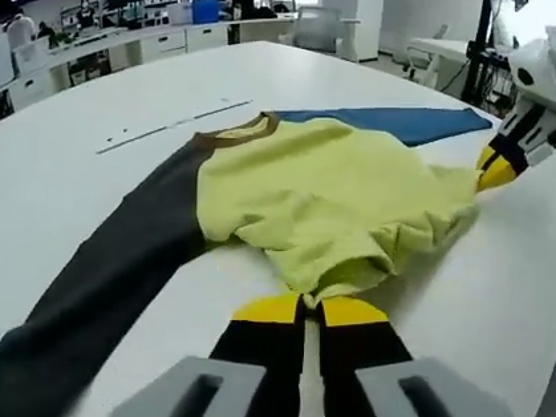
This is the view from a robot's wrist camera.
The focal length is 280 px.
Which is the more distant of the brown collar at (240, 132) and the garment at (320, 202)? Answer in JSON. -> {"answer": "brown collar"}
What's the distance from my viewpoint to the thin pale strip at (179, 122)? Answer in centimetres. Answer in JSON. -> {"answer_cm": 43.0}
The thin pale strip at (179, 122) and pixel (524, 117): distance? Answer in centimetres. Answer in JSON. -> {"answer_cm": 49.3}
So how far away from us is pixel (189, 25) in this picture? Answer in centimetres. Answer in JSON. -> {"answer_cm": 198.1}
